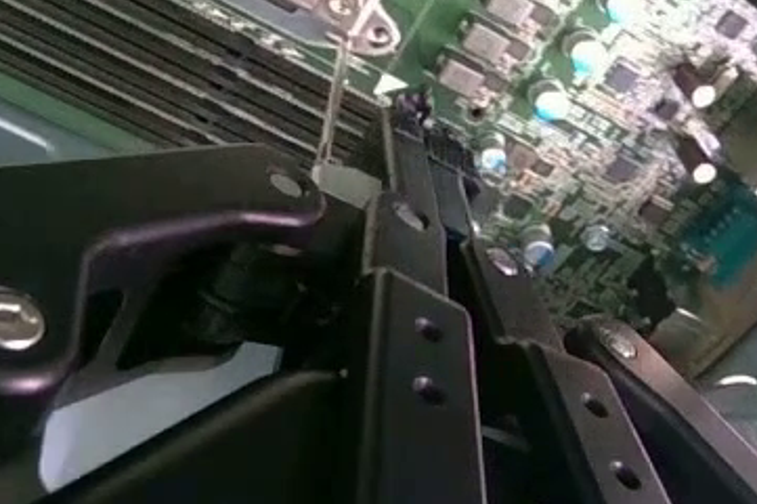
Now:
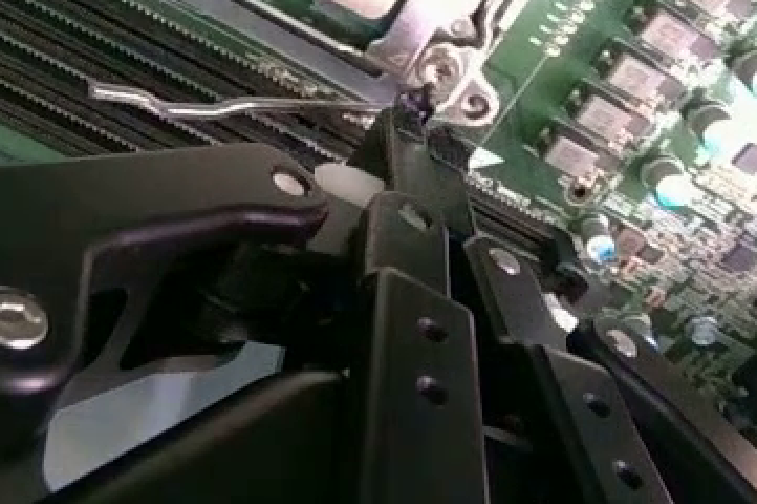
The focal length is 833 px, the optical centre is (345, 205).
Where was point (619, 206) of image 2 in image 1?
[512, 125]
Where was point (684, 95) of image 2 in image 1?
[557, 23]
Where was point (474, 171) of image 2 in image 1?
[384, 95]
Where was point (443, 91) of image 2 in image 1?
[347, 22]
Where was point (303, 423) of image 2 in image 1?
on the gripper
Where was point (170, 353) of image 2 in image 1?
on the gripper
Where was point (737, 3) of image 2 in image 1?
out of view
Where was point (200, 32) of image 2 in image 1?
out of view
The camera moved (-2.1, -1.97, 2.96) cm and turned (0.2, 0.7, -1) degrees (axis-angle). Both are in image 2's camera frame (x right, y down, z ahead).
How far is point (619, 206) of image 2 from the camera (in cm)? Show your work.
In image 1: (512, 125)
Lens distortion: small
With the camera's turn undone = (512, 125) rotated by (-0.2, -0.7, 1) degrees = (503, 131)
Disparity in x = 503 - 619 = -116 px
Pixels from centre = 503 - 345 = 158 px
Depth = (focal length * move right - pixels from centre * move ahead) / disparity = (833 * (-2.1) - 158 * 2.96) / (-116) = (-1749.3 - 467.68) / (-116) = -2216.98 / (-116) = 19.1 cm
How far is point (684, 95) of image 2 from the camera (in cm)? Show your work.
In image 1: (557, 23)
Lens distortion: small
With the camera's turn undone = (557, 23) rotated by (-0.2, -0.7, 1) degrees = (549, 30)
Disparity in x = 549 - 684 = -135 px
Pixels from centre = 549 - 345 = 204 px
Depth = (focal length * move right - pixels from centre * move ahead) / disparity = (833 * (-2.1) - 204 * 2.96) / (-135) = (-1749.3 - 603.84) / (-135) = -2353.14 / (-135) = 17.4 cm
